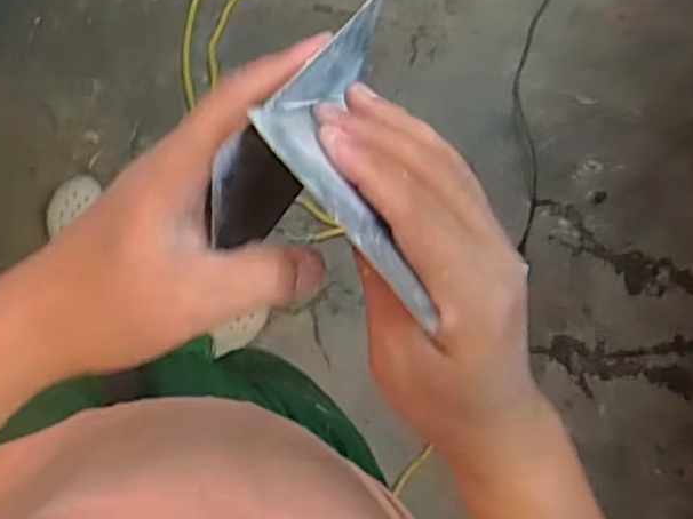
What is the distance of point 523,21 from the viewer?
1469 millimetres

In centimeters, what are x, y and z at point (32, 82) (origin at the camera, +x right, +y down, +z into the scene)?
(-63.6, -35.7, 134.4)

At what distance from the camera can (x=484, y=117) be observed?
1474 mm

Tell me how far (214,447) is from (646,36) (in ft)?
4.779

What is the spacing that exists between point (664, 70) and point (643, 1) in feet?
0.517

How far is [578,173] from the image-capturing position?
5.044ft

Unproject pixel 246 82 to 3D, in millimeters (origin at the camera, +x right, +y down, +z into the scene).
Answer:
(-38, -67, 255)

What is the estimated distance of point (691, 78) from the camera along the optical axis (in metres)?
1.492

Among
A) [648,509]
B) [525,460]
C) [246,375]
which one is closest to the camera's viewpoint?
[525,460]

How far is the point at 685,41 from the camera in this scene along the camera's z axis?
4.844 feet

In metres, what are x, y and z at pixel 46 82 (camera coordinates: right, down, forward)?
(-0.610, -0.359, 1.350)

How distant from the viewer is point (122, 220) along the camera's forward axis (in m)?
0.246

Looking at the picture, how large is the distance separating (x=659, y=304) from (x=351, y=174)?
5.056 feet

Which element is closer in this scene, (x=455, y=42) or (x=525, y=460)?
(x=525, y=460)

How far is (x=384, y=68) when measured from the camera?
1.445 m

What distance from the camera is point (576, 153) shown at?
152.7cm

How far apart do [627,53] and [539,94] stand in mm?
216

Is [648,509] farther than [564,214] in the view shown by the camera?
Yes

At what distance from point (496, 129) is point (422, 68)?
0.209 meters

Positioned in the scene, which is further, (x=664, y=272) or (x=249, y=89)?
(x=664, y=272)

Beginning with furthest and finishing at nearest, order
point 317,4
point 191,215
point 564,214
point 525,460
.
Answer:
1. point 564,214
2. point 317,4
3. point 525,460
4. point 191,215

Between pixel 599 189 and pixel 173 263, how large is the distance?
144.7 centimetres

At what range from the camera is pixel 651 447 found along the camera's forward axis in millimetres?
1646
